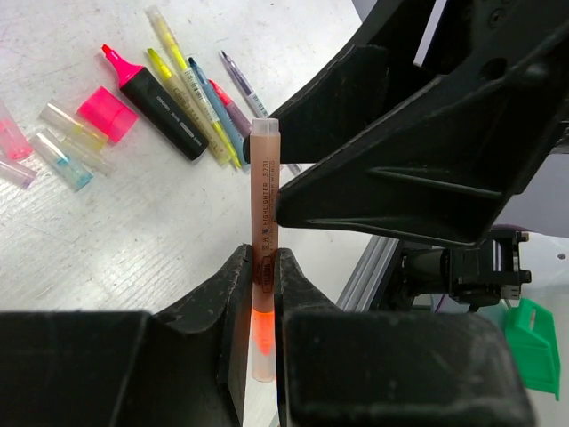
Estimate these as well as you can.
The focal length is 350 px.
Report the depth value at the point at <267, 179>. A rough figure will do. It's roughly 13 centimetres from the lens.
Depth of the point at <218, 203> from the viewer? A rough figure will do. It's roughly 30 centimetres from the lens.
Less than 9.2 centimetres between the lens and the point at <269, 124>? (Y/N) N.
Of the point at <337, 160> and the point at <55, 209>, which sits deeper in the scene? The point at <55, 209> is further away.
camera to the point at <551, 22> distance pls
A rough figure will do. I'd estimate 9 centimetres.
